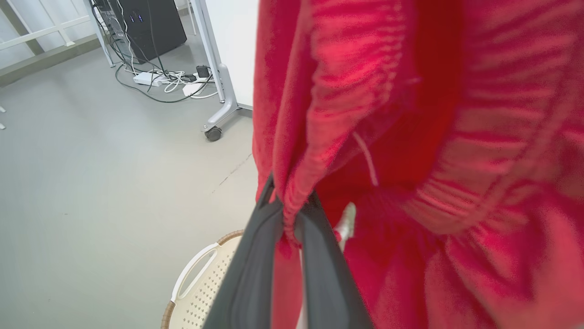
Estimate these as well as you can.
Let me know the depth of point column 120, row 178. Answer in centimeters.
80.4cm
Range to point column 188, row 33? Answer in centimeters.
216.1cm
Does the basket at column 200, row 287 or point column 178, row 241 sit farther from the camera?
point column 178, row 241
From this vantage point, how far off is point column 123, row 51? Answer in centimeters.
153.1cm
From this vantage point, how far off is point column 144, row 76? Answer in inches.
55.4in
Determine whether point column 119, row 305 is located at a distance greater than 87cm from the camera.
no
